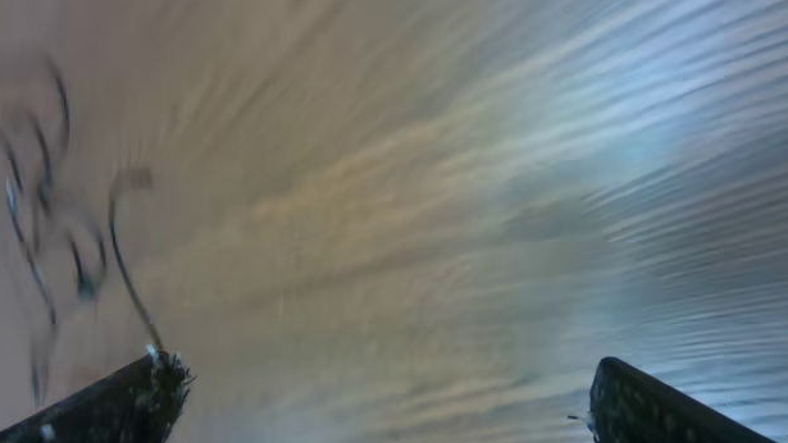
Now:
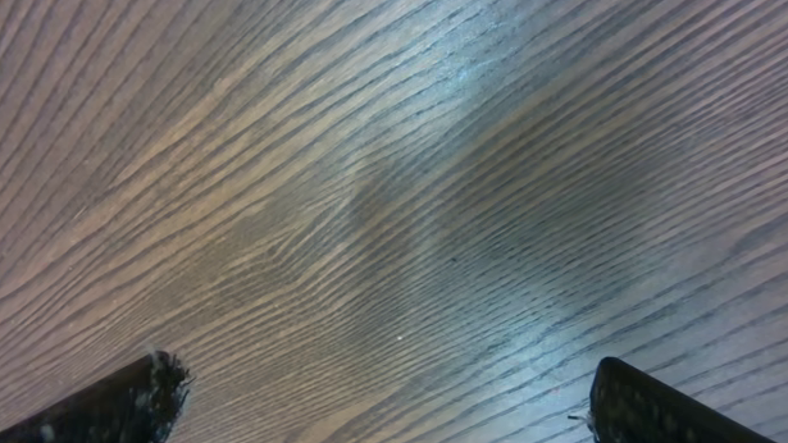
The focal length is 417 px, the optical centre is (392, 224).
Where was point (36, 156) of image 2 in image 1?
[382, 68]
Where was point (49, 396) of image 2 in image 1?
[307, 274]
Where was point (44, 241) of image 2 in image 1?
[358, 142]
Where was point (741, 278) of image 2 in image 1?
out of view
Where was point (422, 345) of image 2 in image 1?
[725, 329]
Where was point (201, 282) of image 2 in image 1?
[494, 208]
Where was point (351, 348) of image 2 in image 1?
[633, 310]
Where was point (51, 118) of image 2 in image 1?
[410, 37]
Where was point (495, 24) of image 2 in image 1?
out of view
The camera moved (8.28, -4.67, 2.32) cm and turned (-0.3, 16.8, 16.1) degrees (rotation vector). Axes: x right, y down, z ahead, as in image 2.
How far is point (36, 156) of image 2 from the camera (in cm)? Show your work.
Match in image 1: (382, 68)
Lens distortion: small
With the camera's turn undone = (382, 68) rotated by (0.3, -16.8, -16.1) degrees = (209, 82)
Shift in x = 209 − 36 = 173 px
Pixels from centre = 209 − 392 = -183 px
Depth = (focal length × move right − pixels from centre × move ahead) / shift = (417 × 8.28 − (-183) × 2.32) / 173 = (3452.76 − (-424.56)) / 173 = 3877.32 / 173 = 22.4 cm
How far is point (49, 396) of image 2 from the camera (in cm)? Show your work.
Match in image 1: (307, 274)
Lens distortion: small
With the camera's turn undone = (307, 274) rotated by (0.3, -16.8, -16.1) degrees = (189, 319)
Shift in x = 189 − 49 = 140 px
Pixels from centre = 189 − 392 = -203 px
Depth = (focal length × move right − pixels from centre × move ahead) / shift = (417 × 8.28 − (-203) × 2.32) / 140 = (3452.76 − (-470.96)) / 140 = 3923.72 / 140 = 28.0 cm
